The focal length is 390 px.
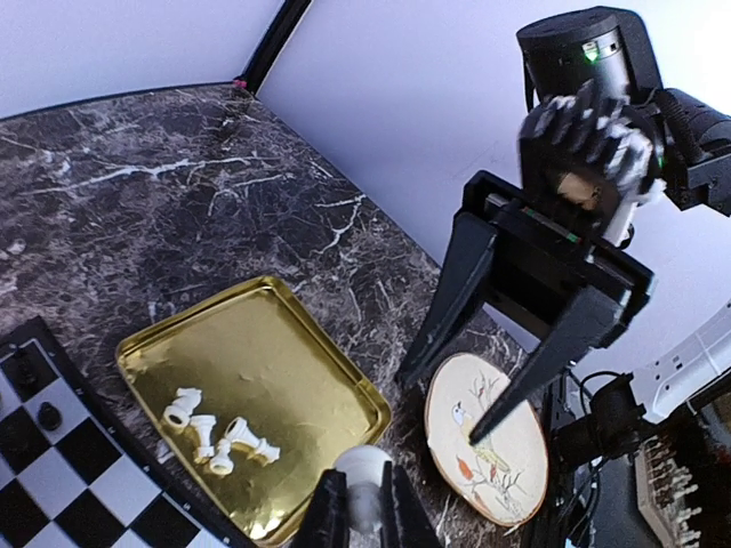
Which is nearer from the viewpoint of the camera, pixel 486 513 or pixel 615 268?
pixel 615 268

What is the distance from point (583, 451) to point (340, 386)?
0.340m

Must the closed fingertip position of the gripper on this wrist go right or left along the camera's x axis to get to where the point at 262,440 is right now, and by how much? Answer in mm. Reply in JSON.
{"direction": "left", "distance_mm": 69}

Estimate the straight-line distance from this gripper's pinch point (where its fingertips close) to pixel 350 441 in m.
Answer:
0.230

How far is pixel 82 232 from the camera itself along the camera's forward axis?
0.276 m

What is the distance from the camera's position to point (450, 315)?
0.159 meters

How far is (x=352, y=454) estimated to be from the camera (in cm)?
10.7

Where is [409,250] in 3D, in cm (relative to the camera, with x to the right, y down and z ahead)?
(7.7, -3.5, 55.7)

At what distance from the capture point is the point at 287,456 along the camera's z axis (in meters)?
0.268

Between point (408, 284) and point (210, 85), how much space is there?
0.443 meters

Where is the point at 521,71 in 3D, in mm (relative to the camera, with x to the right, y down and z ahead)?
(238, -293, 478)

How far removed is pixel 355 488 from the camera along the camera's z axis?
0.091 meters

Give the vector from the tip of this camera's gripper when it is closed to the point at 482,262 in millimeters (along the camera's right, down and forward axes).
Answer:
(50, -60, 66)

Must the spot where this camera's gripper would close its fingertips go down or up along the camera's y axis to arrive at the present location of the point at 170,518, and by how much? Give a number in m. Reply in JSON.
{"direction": "down", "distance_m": 0.089}

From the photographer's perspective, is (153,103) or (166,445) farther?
(153,103)

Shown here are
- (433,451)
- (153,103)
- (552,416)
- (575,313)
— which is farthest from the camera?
(552,416)

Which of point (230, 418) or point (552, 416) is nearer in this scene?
point (230, 418)

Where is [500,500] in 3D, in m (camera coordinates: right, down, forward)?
(0.149, 0.231, 0.338)

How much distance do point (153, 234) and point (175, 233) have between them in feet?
0.073

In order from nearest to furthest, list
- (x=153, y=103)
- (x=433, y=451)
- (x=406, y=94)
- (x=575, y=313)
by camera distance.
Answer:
(x=575, y=313)
(x=433, y=451)
(x=153, y=103)
(x=406, y=94)

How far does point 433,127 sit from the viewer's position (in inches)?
22.55

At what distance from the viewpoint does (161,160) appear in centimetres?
38.2

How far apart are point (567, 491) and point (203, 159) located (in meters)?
0.617

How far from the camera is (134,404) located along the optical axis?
227 mm

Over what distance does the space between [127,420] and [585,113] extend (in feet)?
0.941

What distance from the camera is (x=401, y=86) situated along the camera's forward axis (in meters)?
0.566

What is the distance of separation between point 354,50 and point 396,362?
1.614 ft
